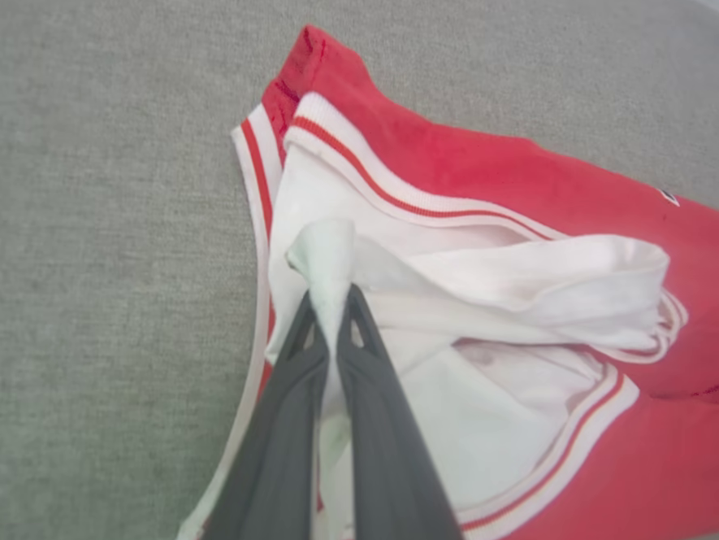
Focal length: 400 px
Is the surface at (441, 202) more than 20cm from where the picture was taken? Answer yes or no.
No.
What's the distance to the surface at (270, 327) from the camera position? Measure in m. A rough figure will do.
0.14m.
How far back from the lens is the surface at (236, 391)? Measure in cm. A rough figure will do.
13cm.
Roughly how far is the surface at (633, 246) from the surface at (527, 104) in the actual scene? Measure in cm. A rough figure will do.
10cm.
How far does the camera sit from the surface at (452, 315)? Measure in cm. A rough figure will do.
14cm.
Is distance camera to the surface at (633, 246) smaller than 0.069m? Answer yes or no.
No.
